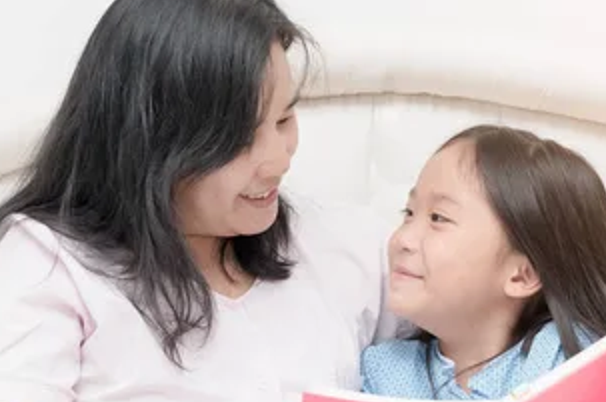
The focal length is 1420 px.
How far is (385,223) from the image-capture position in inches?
57.4

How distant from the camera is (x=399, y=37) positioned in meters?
1.63

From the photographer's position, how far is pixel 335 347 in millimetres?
1334

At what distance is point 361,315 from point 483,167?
0.19 metres

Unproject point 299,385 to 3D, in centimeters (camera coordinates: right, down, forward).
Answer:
(0, 17, 129)

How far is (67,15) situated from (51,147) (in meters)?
0.46

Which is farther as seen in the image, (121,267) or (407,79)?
(407,79)

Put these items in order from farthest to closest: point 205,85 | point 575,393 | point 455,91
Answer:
1. point 455,91
2. point 205,85
3. point 575,393

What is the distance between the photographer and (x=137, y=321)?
49.0 inches

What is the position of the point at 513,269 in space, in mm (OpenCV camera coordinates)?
(195, 63, 1307)

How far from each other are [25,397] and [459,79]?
0.68m

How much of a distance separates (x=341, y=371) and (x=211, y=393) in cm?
14

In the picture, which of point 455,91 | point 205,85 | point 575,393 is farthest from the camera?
point 455,91

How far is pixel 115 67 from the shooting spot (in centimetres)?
126

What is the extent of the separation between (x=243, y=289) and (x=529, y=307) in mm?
272

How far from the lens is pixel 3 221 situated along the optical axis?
4.17 feet

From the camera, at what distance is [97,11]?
5.69 ft

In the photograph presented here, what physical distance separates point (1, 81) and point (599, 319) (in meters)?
0.82

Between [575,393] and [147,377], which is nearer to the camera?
[575,393]

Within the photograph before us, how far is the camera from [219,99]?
4.05 ft

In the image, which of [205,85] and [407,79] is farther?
[407,79]

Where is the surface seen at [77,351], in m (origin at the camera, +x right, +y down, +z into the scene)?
(-0.19, 0.13, 1.22)

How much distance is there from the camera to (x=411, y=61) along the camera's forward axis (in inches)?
64.2
